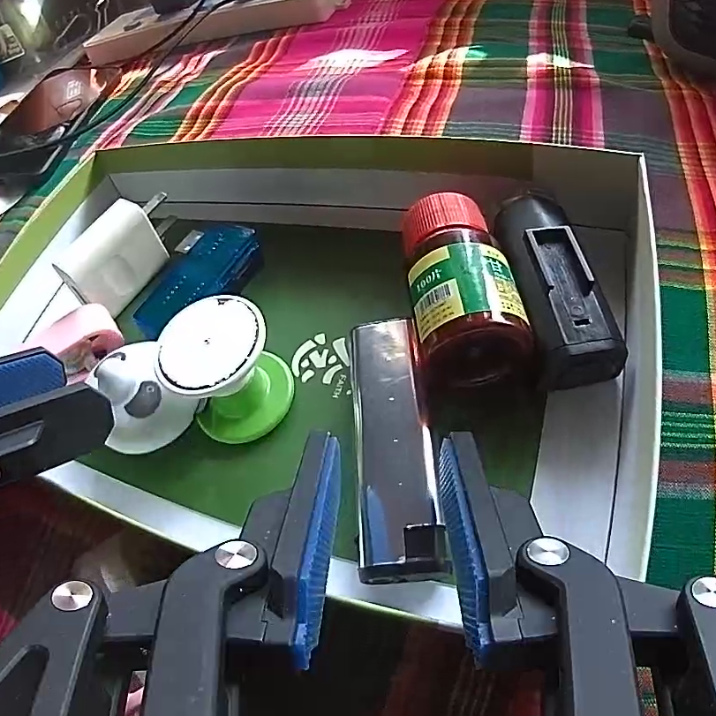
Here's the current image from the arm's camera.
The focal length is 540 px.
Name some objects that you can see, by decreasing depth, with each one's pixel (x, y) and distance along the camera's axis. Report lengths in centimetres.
1. white round plastic object: [118, 255], 19.2 cm
2. white round plastic object: [148, 416], 14.7 cm
3. white round plastic object: [212, 346], 14.4 cm
4. green white suction holder: [213, 350], 14.3 cm
5. black plastic device: [581, 342], 13.9 cm
6. brown medicine bottle: [470, 317], 13.7 cm
7. black plastic device: [402, 538], 12.4 cm

